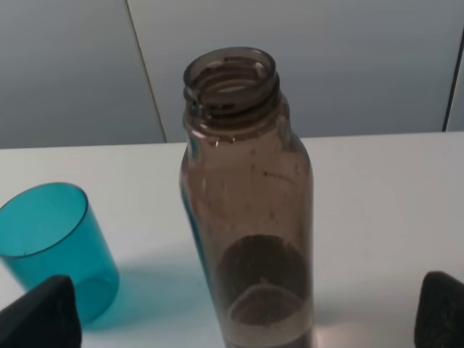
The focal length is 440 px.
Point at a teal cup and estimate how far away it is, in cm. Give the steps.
Position in the image: (54, 246)
Opposite edges: (15, 276), (104, 238)
Apparent size = √((104 − 15)² + (276 − 238)²) = 97 px
True size ≈ 6.2 cm
Depth = focal length × true size / apparent size = 440 × 6.2 / 97 = 28.1 cm
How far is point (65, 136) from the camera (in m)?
0.686
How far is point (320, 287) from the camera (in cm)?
34.1
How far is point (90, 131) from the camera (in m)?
0.674
